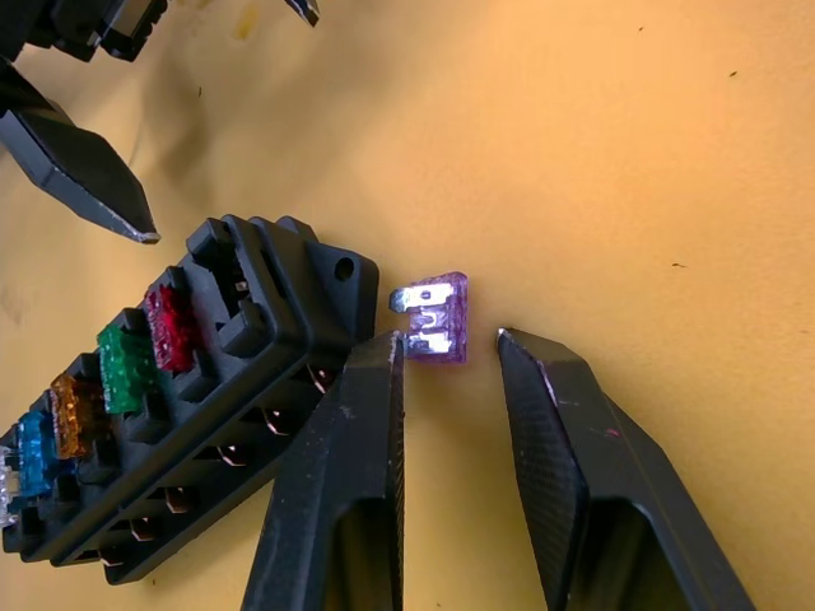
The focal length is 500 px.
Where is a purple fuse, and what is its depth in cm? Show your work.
Location: (437, 316)
Edges: (429, 280), (429, 360)
Apparent size = 360 − 280 = 80 px
Real size ≈ 1.7 cm
Depth = focal length × real size ÷ apparent size = 500 × 1.7 ÷ 80 = 10.6 cm
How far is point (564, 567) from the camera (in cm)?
6.5
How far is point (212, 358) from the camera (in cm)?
10.3
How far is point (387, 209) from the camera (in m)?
0.127
